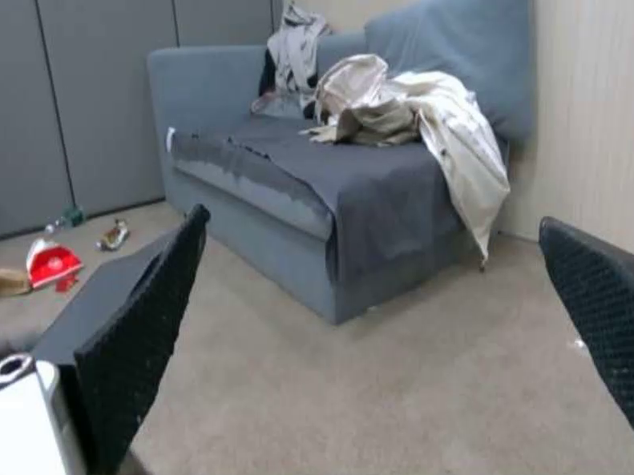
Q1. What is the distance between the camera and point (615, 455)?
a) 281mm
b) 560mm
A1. b

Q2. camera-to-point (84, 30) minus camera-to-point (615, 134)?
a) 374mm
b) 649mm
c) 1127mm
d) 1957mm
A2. b

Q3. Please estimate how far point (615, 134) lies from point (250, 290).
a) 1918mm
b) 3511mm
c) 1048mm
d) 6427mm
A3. c

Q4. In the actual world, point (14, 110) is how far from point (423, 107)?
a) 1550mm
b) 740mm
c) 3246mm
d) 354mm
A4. a

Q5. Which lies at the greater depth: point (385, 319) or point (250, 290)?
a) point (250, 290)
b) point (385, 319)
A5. a

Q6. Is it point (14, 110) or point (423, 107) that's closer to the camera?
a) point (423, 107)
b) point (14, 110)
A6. a

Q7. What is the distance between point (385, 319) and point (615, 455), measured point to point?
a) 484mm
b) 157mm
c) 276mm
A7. a

